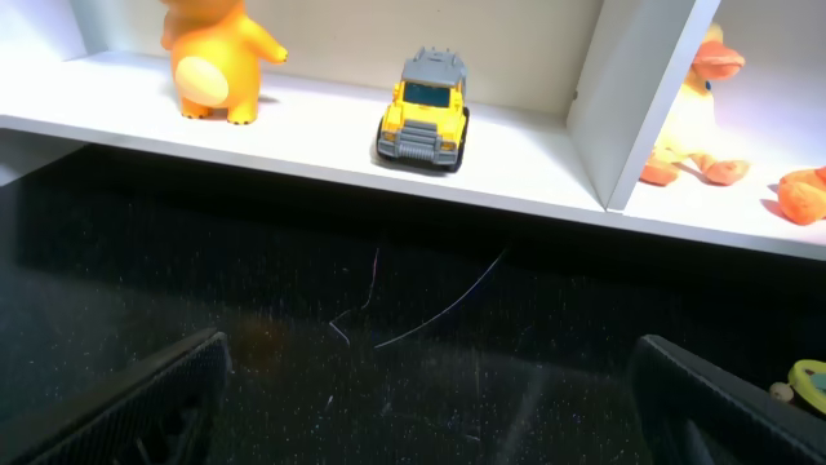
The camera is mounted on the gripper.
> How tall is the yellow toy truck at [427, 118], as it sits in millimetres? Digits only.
69
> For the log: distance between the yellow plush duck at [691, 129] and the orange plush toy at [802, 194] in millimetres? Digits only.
85
